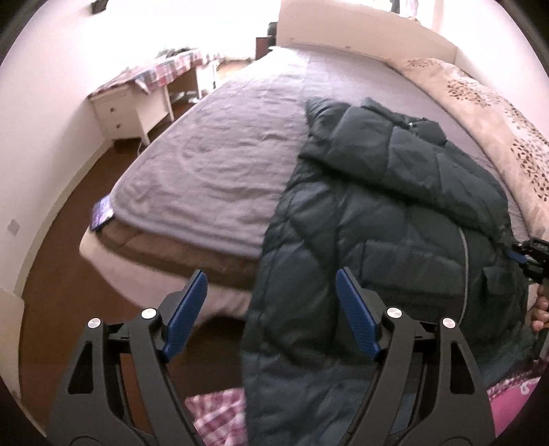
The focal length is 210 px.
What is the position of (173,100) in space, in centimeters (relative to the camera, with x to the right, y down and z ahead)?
(-106.7, -130.2, 176.6)

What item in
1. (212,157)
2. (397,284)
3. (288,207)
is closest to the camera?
(397,284)

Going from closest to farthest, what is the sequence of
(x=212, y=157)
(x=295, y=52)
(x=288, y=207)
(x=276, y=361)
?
(x=276, y=361), (x=288, y=207), (x=212, y=157), (x=295, y=52)

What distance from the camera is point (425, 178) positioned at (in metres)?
0.24

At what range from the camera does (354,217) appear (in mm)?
220

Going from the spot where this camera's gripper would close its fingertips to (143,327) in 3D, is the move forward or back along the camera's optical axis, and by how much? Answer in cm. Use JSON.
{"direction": "back", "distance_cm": 6.8}

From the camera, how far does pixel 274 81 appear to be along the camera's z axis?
0.62 meters

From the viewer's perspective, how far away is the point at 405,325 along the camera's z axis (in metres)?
0.06

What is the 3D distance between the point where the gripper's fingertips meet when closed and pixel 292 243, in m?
0.08

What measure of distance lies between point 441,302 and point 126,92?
1.62 meters

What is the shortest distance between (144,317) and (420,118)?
85.4cm

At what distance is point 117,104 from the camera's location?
0.95 meters

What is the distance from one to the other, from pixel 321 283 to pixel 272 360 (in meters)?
0.08

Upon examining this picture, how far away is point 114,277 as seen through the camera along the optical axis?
0.806 feet

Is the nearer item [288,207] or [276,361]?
[276,361]

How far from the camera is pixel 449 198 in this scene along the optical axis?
8.95 inches

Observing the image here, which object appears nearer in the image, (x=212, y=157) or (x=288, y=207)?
(x=288, y=207)

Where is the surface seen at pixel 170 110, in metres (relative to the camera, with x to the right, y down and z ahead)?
(-0.845, -0.915, 1.390)

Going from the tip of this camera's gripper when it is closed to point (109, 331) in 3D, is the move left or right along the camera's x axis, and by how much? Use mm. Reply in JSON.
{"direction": "left", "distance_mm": 72}

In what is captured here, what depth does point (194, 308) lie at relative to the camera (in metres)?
0.09

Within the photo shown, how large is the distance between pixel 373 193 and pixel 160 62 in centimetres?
165.5

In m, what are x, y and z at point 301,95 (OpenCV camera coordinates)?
(0.085, -0.367, 0.525)

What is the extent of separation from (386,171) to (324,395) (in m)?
0.27

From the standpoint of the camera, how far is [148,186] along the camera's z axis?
28.7 centimetres

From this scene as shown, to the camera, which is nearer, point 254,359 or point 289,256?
point 254,359

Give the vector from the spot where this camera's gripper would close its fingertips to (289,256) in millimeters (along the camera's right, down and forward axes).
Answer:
(16, -2, 62)

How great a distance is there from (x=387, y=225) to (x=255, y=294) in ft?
0.54
